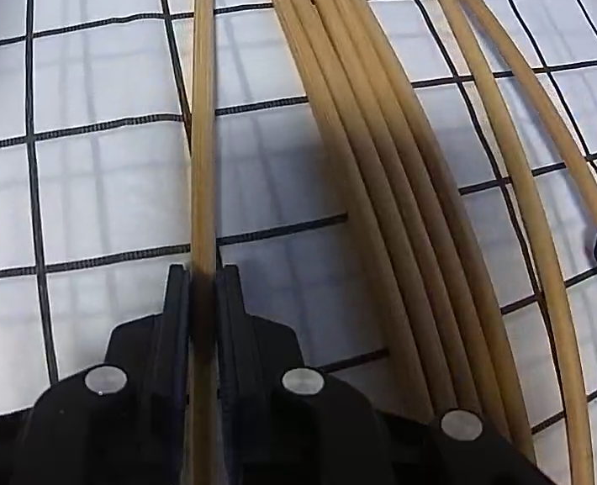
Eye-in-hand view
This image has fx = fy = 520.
Input: Tell me whether the checked cloth located at (x=52, y=57) is closer to the camera than the point at (x=66, y=370).
[A] Yes
[B] No
Output: B
Input: Which is at less depth: the point at (x=100, y=445) or the point at (x=435, y=319)?
[A] the point at (x=435, y=319)
[B] the point at (x=100, y=445)
Output: B
Input: Of the point at (x=83, y=139) and the point at (x=110, y=403), is the latter farther from the camera?
[A] Yes
[B] No
Output: B
Input: So how far away from us is the single chopstick located at (x=203, y=91) in this picture?
[A] 0.284 meters
[B] 1.088 meters
[C] 0.556 meters
[D] 0.145 meters
Output: D
Input: Depth reading at the point at (x=451, y=313)?
[A] 0.066 meters
[B] 0.139 meters
[C] 0.032 meters
[D] 0.015 meters
Output: B
Input: How far away does the point at (x=192, y=82) sit from the point where this was shot?
[A] 0.147 meters
[B] 0.222 meters
Output: A
Input: Please compute the straight-line distance between the checked cloth located at (x=52, y=57) and the point at (x=192, y=82).
[A] 0.164 meters
[B] 0.024 meters
[C] 0.046 meters
[D] 0.087 meters
Output: C
